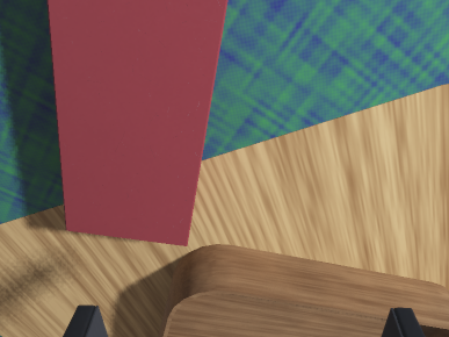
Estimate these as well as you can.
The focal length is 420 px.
The box at pixel (134, 83) is positioned to the gripper's left.
Along where the gripper points, the separation between its tips and the box at pixel (134, 83) is 4.1 inches.
The approach-axis offset between the TCP and the spot at pixel (246, 258) is 5.2 inches.
